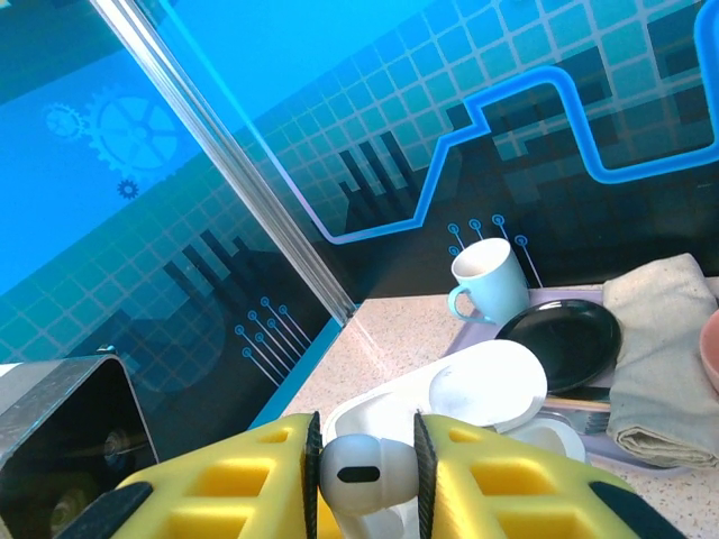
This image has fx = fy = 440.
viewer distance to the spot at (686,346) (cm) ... 40.2
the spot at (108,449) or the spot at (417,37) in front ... spot at (108,449)
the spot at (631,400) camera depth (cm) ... 39.0
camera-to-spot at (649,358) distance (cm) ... 41.9
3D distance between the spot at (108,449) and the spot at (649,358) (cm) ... 46.6
